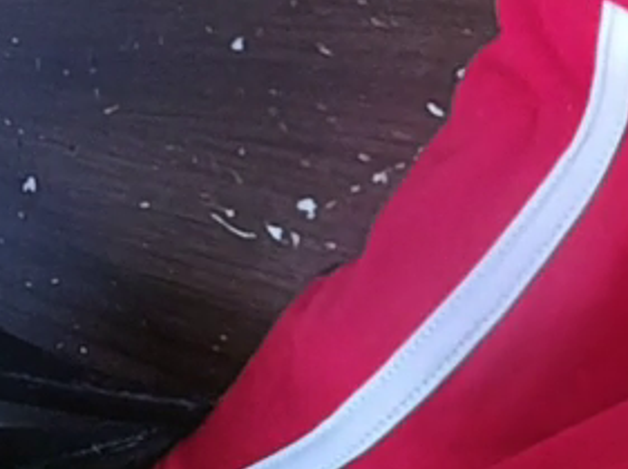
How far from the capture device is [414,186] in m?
0.142

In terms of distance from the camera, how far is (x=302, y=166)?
171 mm

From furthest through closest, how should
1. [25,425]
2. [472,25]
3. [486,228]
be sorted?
[25,425] → [472,25] → [486,228]

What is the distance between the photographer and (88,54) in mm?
192

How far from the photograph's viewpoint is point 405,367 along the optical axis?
0.133 meters

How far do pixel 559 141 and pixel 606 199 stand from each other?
13mm

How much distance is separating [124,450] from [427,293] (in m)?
0.090

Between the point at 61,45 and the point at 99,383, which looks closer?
the point at 99,383

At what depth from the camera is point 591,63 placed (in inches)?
4.72

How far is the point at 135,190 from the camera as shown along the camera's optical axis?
18.7cm

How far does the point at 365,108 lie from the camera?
0.165m

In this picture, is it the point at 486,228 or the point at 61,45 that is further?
the point at 61,45

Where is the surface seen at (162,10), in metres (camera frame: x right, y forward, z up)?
(-0.038, 0.183, 0.057)

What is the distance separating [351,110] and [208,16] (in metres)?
0.044

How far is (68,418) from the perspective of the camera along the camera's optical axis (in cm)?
17.9

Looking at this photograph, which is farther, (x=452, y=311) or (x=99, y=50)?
(x=99, y=50)

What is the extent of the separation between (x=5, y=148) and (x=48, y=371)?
80 millimetres

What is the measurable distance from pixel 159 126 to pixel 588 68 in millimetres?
106

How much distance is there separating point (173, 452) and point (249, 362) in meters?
0.031

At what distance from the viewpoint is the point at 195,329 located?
0.597ft

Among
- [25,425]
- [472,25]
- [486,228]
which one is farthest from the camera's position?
[25,425]

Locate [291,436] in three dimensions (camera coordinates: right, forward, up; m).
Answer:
(-0.004, 0.146, -0.040)

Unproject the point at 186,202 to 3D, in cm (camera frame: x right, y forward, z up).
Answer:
(-3.1, 18.2, 0.8)
